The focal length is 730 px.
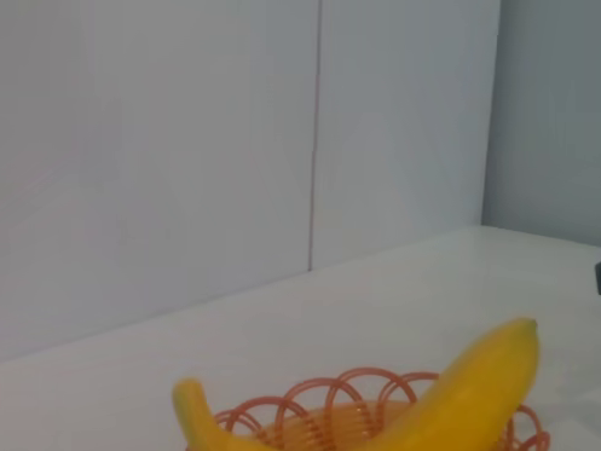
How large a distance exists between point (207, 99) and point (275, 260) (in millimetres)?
183

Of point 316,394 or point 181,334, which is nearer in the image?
point 316,394

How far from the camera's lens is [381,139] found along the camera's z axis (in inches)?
31.67

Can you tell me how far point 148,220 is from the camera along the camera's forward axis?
1.942ft

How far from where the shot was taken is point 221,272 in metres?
0.67

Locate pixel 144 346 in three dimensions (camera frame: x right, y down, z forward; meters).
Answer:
(-0.118, 0.092, 0.559)

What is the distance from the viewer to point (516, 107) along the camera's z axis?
965 millimetres

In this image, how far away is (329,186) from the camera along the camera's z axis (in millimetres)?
755

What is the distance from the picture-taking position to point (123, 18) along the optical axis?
53.7 centimetres

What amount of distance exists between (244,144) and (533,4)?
1.586 feet

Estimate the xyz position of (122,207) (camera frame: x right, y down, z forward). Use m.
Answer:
(-0.138, -0.014, 0.571)

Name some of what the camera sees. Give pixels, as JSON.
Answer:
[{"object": "basket", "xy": [328, 403]}]

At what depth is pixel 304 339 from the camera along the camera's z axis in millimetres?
584

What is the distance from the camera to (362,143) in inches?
30.70

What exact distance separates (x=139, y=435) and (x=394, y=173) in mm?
489

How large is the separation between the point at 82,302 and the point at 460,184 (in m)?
0.55

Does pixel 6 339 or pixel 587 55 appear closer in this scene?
pixel 6 339

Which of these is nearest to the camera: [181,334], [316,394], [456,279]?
[316,394]
